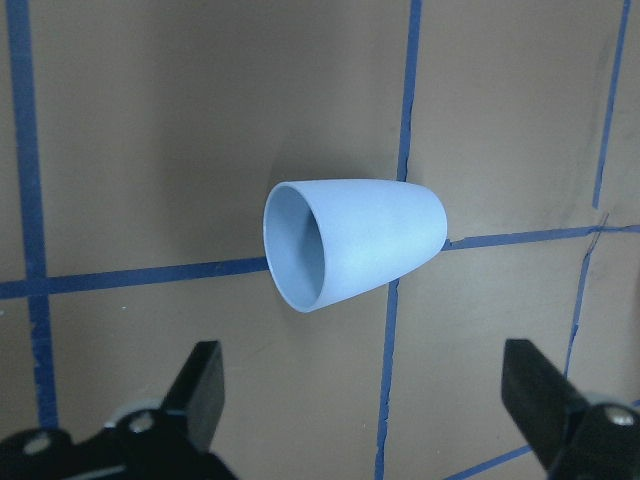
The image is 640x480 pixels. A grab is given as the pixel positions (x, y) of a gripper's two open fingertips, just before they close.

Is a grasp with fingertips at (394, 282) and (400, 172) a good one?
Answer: Yes

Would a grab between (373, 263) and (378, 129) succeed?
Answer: No

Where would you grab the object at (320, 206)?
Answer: [[370, 297], [372, 164]]

